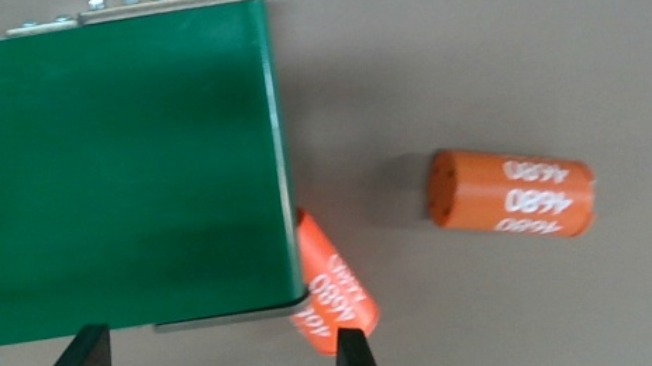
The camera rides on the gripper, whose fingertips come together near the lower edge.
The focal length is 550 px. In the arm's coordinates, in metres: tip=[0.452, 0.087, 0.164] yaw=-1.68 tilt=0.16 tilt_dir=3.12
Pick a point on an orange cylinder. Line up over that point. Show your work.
Orange cylinder: at (337, 301)
Going straight down, the gripper lands at: (234, 220)
Gap right in the image ~ 0.056 m
Gap up in the image ~ -0.063 m
Image right, in the arm's axes = (cos(yaw), sin(yaw)) = (cos(-1.68), sin(-1.68)) = (-0.109, -0.994)
Image up, in the arm's axes = (-sin(yaw), cos(yaw)) = (0.994, -0.109)
Move = gap right * image right + gap up * image up = 0.056 * (-0.109, -0.994) + (-0.063) * (0.994, -0.109) = (-0.069, -0.049) m
Target = tip + move = (0.452, 0.087) + (-0.069, -0.049) = (0.383, 0.038) m
Distance to move = sqrt((-0.069)**2 + (-0.049)**2) = 0.085 m
Already lined up (within 0.02 m)? 0.085 >= 0.02, so no
